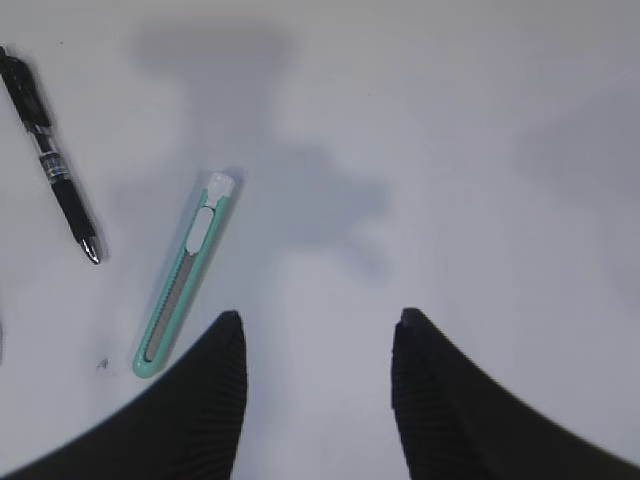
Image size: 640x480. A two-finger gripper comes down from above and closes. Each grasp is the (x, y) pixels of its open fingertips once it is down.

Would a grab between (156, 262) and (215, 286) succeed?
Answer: Yes

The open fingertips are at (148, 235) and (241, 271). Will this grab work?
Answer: Yes

